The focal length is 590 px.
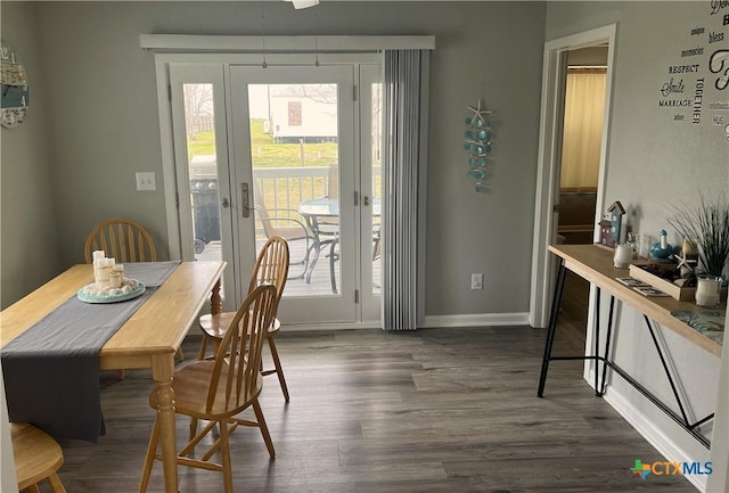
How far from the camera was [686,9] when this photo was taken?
2561 millimetres

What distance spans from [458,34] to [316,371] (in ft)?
7.98

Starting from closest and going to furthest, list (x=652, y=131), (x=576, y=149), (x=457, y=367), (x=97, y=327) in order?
(x=97, y=327) → (x=652, y=131) → (x=457, y=367) → (x=576, y=149)

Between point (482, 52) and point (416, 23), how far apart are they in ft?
1.63

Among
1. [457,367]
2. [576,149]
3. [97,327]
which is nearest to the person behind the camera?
[97,327]

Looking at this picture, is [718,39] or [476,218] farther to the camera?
[476,218]

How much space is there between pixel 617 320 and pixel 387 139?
1.86 metres

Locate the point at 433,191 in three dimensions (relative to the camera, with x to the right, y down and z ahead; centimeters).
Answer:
(49, -39, 420)

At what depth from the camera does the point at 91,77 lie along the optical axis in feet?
12.7

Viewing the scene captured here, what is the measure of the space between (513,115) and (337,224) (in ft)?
4.79

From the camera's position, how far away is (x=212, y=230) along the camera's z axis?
13.7 ft

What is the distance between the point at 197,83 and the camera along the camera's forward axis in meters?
3.93

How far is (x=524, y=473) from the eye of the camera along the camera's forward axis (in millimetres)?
2621

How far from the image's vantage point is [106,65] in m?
3.86

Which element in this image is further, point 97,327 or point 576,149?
point 576,149

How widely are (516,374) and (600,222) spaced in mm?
1049

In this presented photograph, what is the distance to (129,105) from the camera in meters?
3.92

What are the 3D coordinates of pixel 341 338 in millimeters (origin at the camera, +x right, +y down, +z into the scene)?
(-166, 657, 4195)

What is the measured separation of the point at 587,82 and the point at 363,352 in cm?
413

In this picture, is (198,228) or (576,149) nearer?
(198,228)

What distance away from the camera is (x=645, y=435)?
292cm

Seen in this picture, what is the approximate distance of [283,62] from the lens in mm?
3926

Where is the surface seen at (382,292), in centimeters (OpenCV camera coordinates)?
(13, 33, 427)
